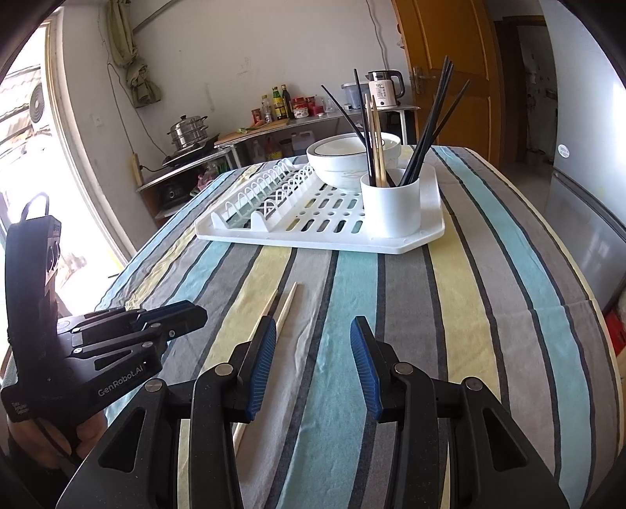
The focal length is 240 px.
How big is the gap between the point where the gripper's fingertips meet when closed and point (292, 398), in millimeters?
71

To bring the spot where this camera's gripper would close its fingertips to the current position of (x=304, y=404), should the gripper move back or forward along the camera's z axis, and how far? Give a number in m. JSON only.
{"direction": "forward", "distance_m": 0.024}

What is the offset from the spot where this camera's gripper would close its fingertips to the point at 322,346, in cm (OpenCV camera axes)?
(0.8, 3.1, 5.9)

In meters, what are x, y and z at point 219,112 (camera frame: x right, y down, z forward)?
(-0.672, -1.106, 1.433)

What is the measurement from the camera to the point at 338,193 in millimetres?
386

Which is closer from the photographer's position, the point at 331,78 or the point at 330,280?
the point at 330,280

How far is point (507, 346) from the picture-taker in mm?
140

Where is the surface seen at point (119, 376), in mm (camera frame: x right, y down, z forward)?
(-98, 58, 84)

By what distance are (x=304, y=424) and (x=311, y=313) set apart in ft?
0.333

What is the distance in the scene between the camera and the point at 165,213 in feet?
4.753

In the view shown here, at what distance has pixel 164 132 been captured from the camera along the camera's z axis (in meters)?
1.451

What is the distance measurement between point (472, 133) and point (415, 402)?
1861mm

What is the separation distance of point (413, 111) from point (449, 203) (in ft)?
4.227

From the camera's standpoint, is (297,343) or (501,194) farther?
(501,194)

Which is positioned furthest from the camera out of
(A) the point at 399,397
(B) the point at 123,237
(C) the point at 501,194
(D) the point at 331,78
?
(D) the point at 331,78

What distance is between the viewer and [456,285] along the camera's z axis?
0.662 ft

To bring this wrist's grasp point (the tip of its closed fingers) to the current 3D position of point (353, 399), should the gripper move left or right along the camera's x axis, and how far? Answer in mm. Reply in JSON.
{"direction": "right", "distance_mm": 29}

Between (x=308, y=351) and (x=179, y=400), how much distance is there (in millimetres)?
132

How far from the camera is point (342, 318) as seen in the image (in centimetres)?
20.5

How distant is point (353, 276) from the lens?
241mm

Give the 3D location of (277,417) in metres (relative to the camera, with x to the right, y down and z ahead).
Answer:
(-0.024, 0.112, 0.148)

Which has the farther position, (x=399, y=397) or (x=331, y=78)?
(x=331, y=78)

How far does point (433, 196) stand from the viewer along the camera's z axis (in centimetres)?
30.1

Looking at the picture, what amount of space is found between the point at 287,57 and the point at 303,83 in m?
0.242

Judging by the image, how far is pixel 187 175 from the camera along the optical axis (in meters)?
1.408

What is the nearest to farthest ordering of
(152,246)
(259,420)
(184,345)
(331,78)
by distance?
(259,420)
(184,345)
(152,246)
(331,78)

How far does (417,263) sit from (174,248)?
39.0 centimetres
